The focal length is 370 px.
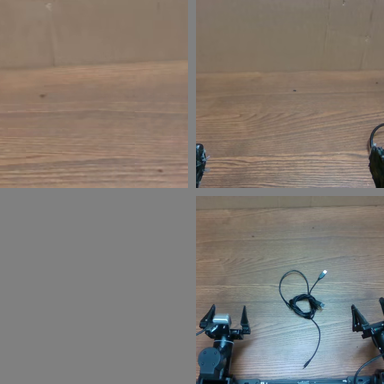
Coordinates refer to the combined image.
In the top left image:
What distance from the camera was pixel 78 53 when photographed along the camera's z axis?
25.43 inches

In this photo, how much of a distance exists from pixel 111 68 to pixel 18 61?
17.2 centimetres

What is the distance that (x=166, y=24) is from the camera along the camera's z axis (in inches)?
23.83

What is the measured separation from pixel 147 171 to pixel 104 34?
29.1 centimetres

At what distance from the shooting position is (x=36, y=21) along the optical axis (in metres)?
0.63

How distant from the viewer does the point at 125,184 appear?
0.38m

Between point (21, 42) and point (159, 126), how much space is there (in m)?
0.30

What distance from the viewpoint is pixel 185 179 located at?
382 mm

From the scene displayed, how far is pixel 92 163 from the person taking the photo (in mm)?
413

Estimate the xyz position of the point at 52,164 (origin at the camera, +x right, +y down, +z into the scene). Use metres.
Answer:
(-0.047, 0.079, 0.415)

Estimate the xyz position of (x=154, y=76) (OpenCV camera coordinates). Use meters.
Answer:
(0.088, -0.027, 0.585)

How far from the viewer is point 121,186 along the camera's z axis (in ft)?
1.25

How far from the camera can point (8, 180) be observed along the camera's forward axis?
395mm

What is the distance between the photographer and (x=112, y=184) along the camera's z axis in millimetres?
382

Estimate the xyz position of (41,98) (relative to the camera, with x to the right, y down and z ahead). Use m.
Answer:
(-0.081, 0.008, 0.554)
